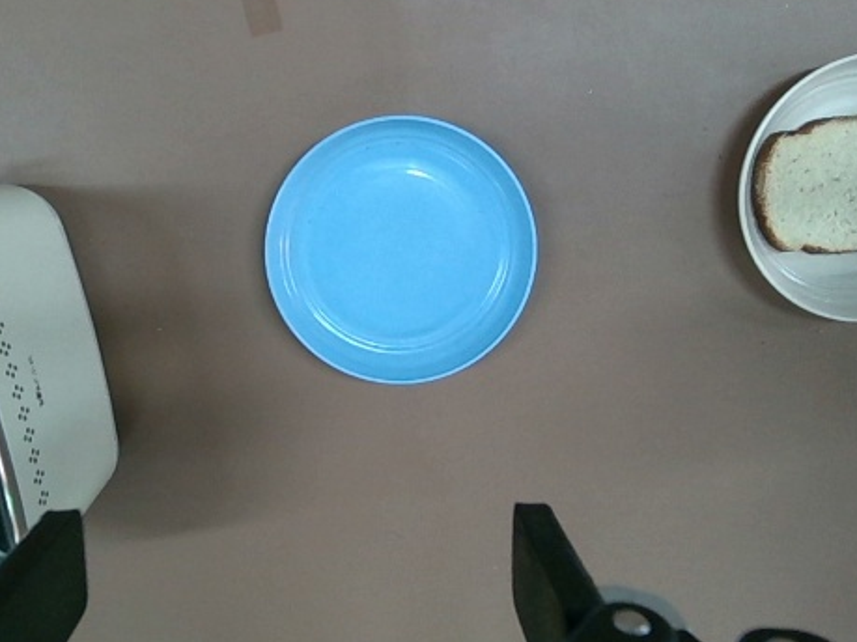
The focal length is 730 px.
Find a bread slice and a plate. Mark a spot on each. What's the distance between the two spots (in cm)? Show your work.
Bread slice: at (842, 183), depth ≈ 53.0 cm
Plate: at (400, 236), depth ≈ 54.4 cm
Difference across the image ≈ 32.9 cm
Depth difference = 54.4 - 53.0 = 1.4 cm
Total distance = √(difference across the image² + depth difference²) = √(32.9² + 1.4²) = 32.9 cm
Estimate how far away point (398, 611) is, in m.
0.59
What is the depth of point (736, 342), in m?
0.56
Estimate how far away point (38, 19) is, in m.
0.53
